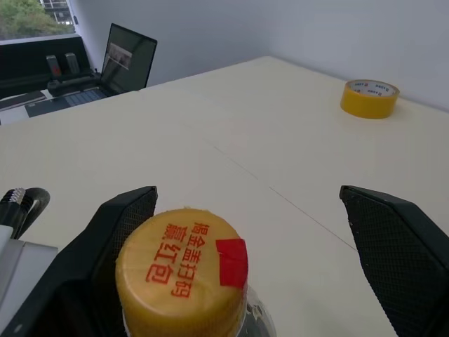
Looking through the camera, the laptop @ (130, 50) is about 0.87 m away.
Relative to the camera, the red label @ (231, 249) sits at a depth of 0.07 m.
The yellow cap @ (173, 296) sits 0.06 m from the camera.
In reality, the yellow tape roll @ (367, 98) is 0.08 m wide.
